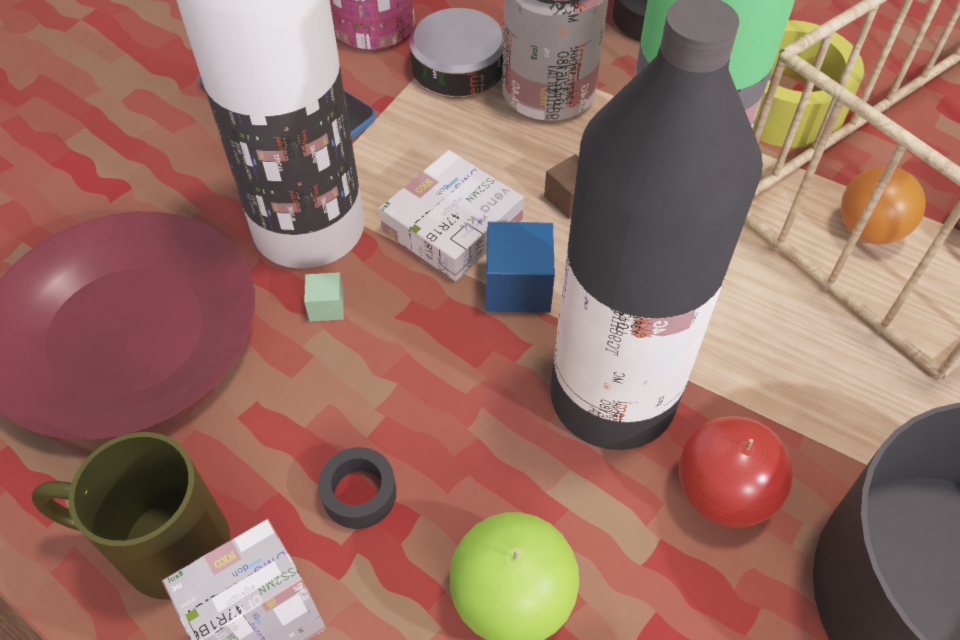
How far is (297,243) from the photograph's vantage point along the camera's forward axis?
67.6 centimetres

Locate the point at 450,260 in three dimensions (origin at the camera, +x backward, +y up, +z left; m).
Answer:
(-0.676, 0.044, 0.022)

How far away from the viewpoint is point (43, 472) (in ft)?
1.989

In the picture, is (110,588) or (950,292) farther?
(950,292)

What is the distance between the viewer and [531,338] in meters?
0.665

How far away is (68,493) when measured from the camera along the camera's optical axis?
0.514 metres

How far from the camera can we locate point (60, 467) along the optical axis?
0.608 metres

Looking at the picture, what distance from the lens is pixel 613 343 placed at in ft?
1.685

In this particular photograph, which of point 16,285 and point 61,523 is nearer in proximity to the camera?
point 61,523

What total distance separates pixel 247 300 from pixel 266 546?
226 mm

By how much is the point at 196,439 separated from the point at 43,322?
0.508 feet

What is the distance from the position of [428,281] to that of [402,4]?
278mm

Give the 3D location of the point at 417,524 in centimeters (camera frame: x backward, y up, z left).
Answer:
(-58.6, -13.0, 4.0)

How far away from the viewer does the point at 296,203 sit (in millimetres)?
640

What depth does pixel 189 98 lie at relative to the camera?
0.807 metres

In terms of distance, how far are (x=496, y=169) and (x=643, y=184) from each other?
351mm

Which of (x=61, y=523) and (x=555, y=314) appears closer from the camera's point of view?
(x=61, y=523)
